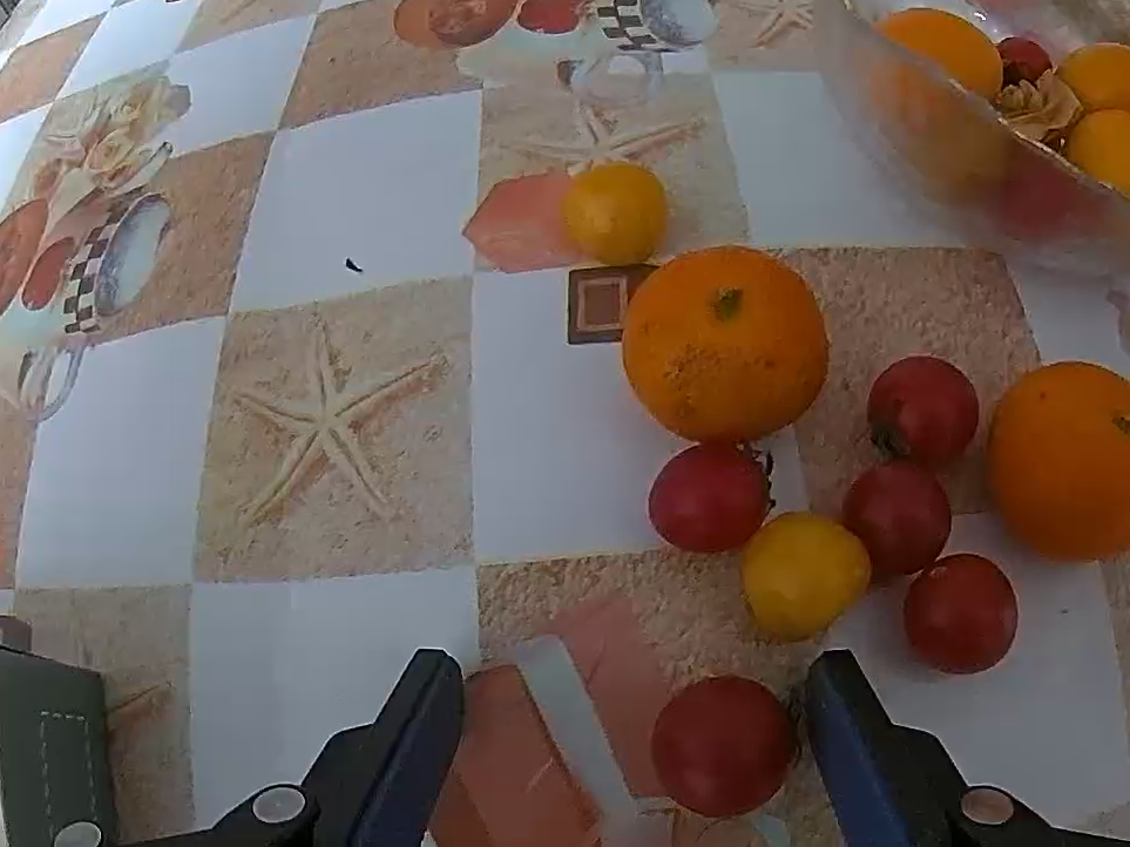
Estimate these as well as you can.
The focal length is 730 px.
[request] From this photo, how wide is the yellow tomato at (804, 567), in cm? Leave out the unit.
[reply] 2.1
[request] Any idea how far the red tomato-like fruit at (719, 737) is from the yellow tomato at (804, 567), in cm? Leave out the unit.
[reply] 3.0
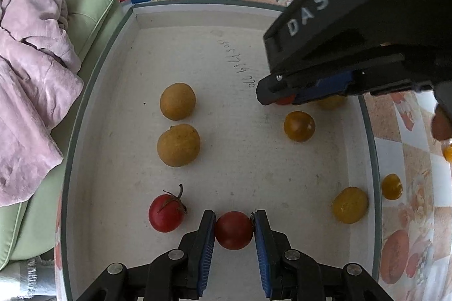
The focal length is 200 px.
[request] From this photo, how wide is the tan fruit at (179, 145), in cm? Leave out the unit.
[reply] 2.8
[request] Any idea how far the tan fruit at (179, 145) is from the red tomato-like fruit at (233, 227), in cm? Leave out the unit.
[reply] 5.7
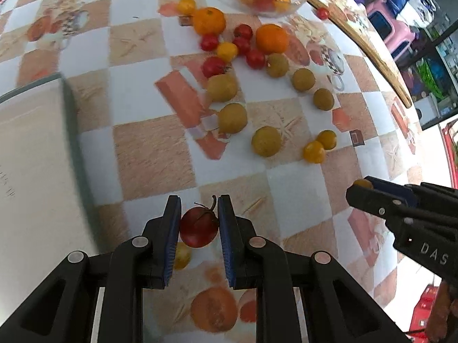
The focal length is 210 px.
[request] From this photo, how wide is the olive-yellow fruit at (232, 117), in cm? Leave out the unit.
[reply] 2.5
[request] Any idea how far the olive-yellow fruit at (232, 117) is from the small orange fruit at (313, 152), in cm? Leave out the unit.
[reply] 8.5
